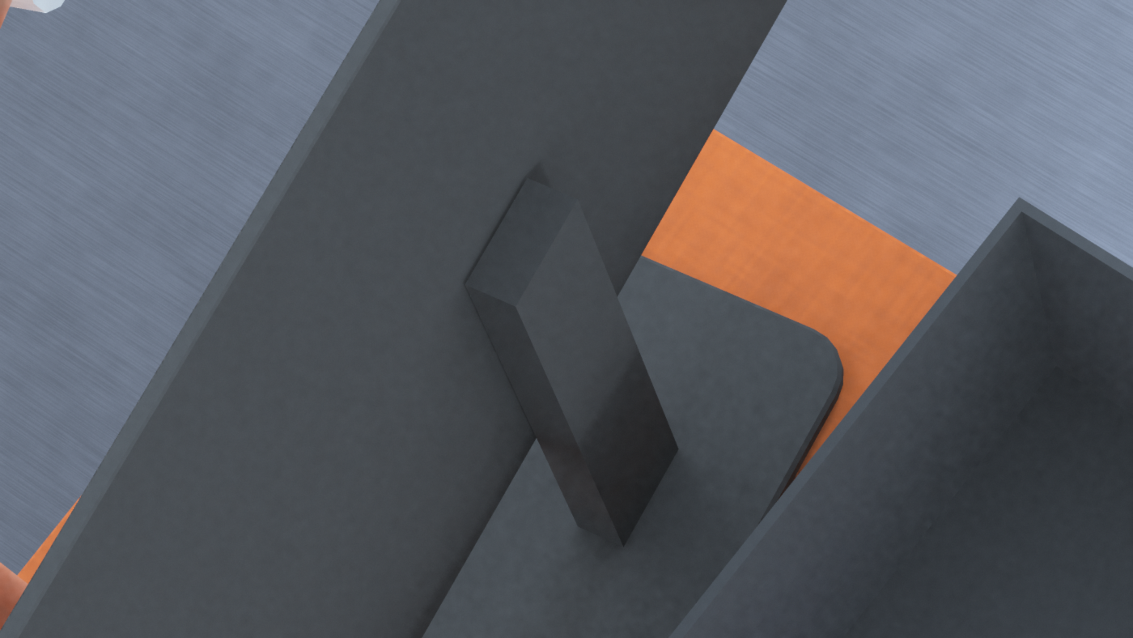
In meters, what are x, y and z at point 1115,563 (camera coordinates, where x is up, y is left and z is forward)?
(-0.113, -0.253, 2.321)

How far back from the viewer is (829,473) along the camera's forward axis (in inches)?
86.65

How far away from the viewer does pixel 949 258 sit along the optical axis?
10.522 ft

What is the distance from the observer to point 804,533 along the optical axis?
7.269 ft

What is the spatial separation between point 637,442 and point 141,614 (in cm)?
41.0

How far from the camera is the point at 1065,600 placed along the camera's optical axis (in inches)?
91.27

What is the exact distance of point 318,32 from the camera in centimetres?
336.1

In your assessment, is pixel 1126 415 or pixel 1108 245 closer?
pixel 1126 415

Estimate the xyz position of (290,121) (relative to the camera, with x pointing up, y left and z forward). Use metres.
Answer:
(0.131, 0.183, 3.336)

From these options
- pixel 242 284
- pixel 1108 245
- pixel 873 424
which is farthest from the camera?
pixel 1108 245

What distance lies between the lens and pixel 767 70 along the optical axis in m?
3.29

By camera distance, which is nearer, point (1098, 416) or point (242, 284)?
point (242, 284)

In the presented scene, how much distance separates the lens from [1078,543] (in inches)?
91.68

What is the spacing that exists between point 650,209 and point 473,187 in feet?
0.69

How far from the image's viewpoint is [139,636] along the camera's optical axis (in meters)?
1.98

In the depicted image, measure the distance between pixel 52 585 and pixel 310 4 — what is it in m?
1.52

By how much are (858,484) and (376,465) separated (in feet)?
0.78

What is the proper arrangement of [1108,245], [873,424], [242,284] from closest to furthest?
[242,284]
[873,424]
[1108,245]

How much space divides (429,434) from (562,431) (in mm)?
101

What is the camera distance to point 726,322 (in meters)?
2.40

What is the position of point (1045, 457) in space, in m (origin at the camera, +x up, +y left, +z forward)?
(-0.064, -0.224, 2.350)

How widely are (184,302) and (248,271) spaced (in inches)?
53.77
